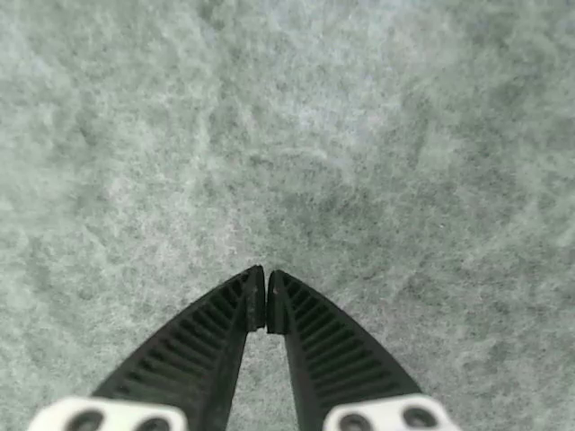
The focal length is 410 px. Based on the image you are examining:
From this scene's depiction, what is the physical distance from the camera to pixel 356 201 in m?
0.13

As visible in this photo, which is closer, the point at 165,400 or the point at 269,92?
the point at 165,400

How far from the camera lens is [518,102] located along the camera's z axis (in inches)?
4.92

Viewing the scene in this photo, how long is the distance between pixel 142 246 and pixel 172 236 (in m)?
0.01

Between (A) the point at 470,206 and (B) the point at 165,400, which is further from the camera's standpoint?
(A) the point at 470,206

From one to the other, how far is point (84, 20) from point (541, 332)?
18.1 centimetres

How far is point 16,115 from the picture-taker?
12.3cm

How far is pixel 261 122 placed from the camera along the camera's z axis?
0.411 feet

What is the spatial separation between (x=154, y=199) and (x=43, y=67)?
4.9 centimetres

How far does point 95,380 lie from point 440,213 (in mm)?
135

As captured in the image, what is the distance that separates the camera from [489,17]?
118 mm

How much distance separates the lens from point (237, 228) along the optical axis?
0.439 feet

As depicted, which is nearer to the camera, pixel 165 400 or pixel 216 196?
pixel 165 400

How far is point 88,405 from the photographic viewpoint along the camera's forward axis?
0.07 meters

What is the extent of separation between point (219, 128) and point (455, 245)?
8.6 cm

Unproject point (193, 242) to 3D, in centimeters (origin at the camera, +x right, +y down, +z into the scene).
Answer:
(-3.0, 1.0, 13.5)

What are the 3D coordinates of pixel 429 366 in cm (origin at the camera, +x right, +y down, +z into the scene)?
(5.3, 5.6, 14.9)

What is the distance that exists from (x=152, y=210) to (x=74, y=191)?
0.081 feet

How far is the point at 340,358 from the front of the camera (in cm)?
9.2

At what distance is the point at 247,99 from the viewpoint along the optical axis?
12.3 centimetres

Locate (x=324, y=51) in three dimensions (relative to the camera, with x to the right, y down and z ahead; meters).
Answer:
(0.012, -0.047, 0.120)
